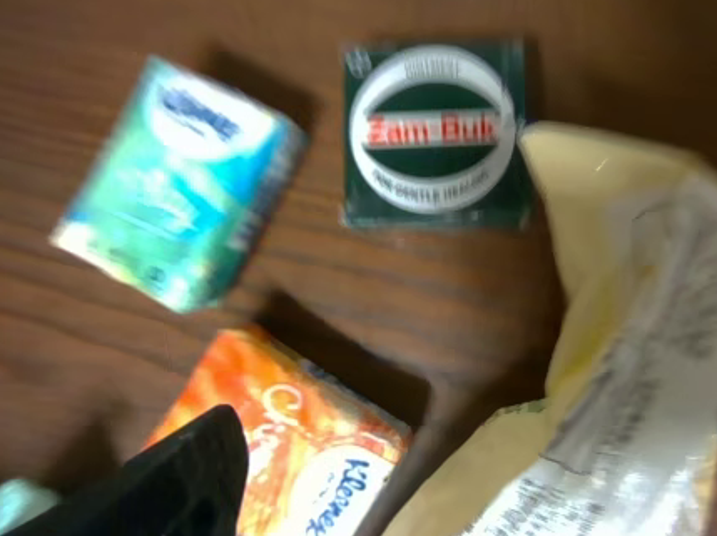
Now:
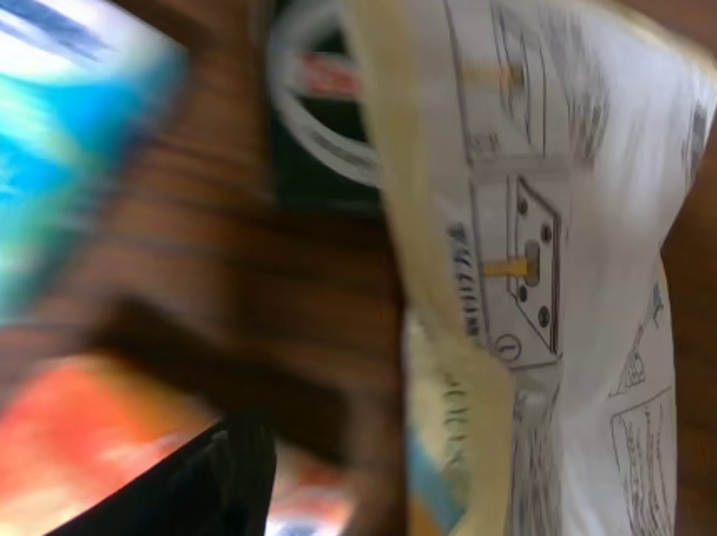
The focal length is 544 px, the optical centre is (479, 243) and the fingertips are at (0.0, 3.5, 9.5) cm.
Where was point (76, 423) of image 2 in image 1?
[232, 369]
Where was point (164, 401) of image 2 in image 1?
[283, 361]
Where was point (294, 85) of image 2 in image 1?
[364, 142]
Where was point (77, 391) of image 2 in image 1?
[234, 350]
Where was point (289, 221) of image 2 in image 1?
[379, 239]
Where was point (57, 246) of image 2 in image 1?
[227, 259]
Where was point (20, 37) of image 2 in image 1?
[202, 134]
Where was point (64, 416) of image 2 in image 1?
[226, 365]
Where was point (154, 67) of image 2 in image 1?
[280, 141]
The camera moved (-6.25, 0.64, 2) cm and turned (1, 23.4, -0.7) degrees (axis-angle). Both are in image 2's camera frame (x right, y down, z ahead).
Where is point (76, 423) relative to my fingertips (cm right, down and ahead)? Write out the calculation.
Same point in image 1: (232, 369)
Lens distortion: small
With the camera's turn undone = (232, 369) rotated by (-1, -23.4, 0.7) degrees = (-127, 420)
Shift in x = -127 − 76 = -203 px
Pixels from centre = -127 − 479 = -606 px
Depth = (focal length × move right − pixels from centre × move ahead) ÷ shift = (544 × (-6.25) − (-606) × 2) ÷ (-203) = (-3400 − (-1212)) ÷ (-203) = -2188 ÷ (-203) = 10.8 cm
Right of the camera = (x − centre x) × depth ÷ focal length = (76 − 479) × 10.8 ÷ 544 = -8.0 cm
Down from the camera = (y − centre y) × depth ÷ focal length = (423 − 243) × 10.8 ÷ 544 = 3.6 cm
From the fingertips = (right, down, depth) − fingertips = (-8.0, 3.6, 10.8) − (0.0, 3.5, 9.5) = (-8.0, 0.1, 1.3) cm
Between the fingers? no
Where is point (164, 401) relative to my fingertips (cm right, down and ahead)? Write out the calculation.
Same point in image 1: (283, 361)
Lens distortion: small
With the camera's turn undone = (283, 361) rotated by (-1, -23.4, 0.7) degrees = (-36, 402)
Shift in x = -36 − 164 = -200 px
Pixels from centre = -36 − 479 = -515 px
Depth = (focal length × move right − pixels from centre × move ahead) ÷ shift = (544 × (-6.25) − (-515) × 2) ÷ (-200) = (-3400 − (-1030)) ÷ (-200) = -2370 ÷ (-200) = 11.8 cm
Right of the camera = (x − centre x) × depth ÷ focal length = (164 − 479) × 11.8 ÷ 544 = -6.8 cm
Down from the camera = (y − centre y) × depth ÷ focal length = (401 − 243) × 11.8 ÷ 544 = 3.4 cm
From the fingertips = (right, down, depth) − fingertips = (-6.8, 3.4, 11.8) − (0.0, 3.5, 9.5) = (-6.8, -0.1, 2.3) cm
Between the fingers? no
